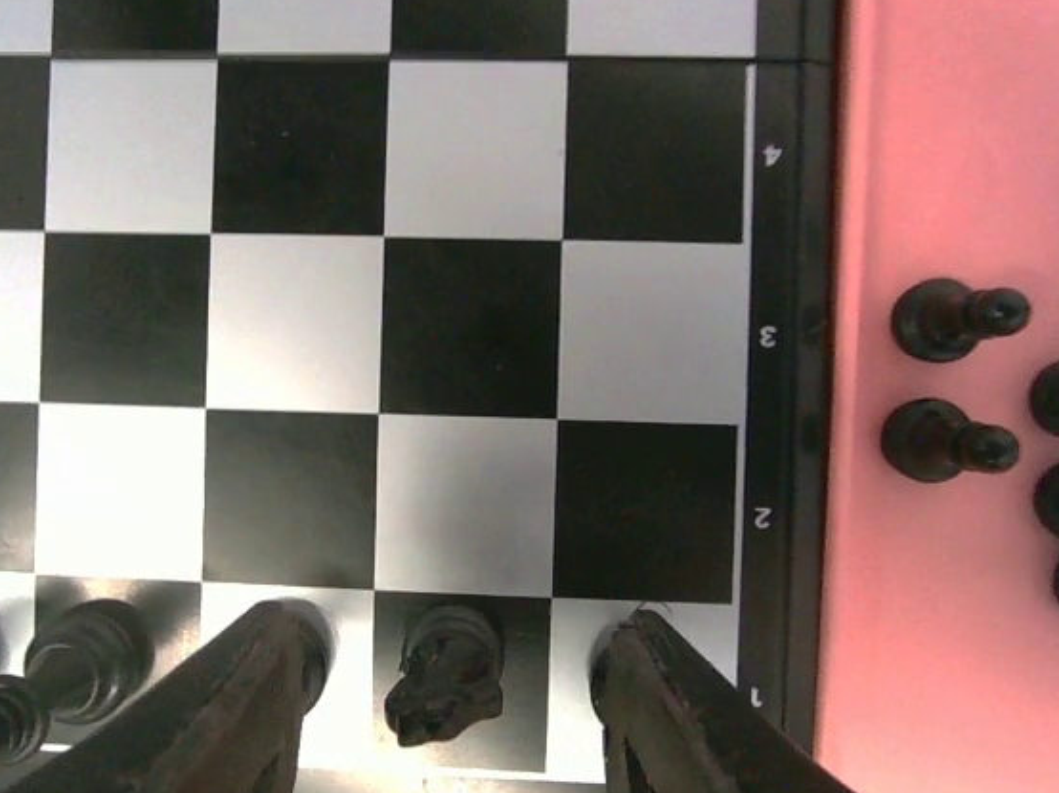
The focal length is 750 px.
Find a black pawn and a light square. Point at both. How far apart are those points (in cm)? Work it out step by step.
Black pawn: at (931, 442), depth ≈ 13.2 cm
Light square: at (476, 128), depth ≈ 13.3 cm
Difference across the image ≈ 9.8 cm
Depth difference = 13.3 − 13.2 = 0.1 cm
Straight-line distance = √(difference across the image² + depth difference²) = √(9.8² + 0.1²) = 9.8 cm
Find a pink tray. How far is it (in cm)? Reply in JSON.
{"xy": [943, 623], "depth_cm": 14.1}
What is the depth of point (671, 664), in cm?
7.6
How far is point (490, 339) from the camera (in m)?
0.133
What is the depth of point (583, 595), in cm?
13.2
